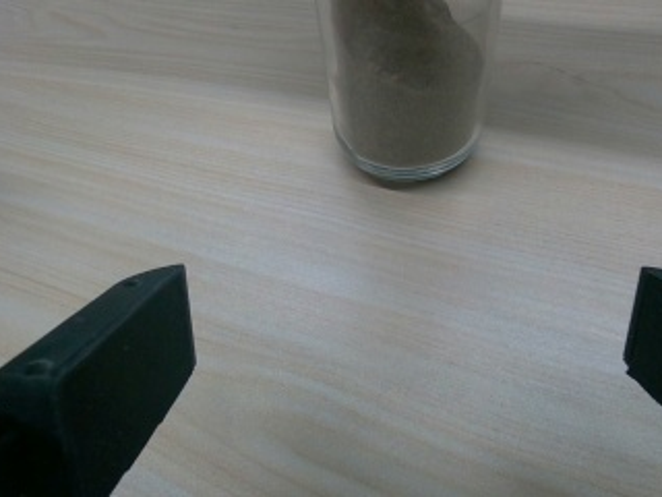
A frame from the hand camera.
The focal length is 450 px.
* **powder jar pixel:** (408, 94)
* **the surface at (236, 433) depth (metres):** 0.119
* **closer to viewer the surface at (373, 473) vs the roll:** not in view
